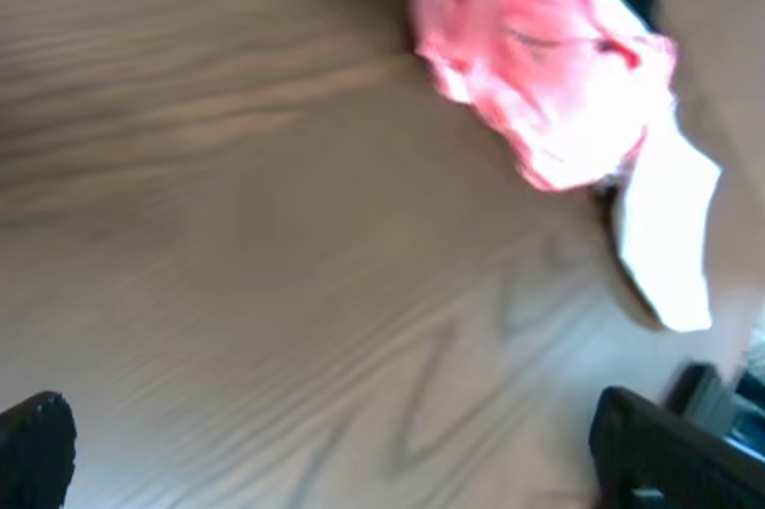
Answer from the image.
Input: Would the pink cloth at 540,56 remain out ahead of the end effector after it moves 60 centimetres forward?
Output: no
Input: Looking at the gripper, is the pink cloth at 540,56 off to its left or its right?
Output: right
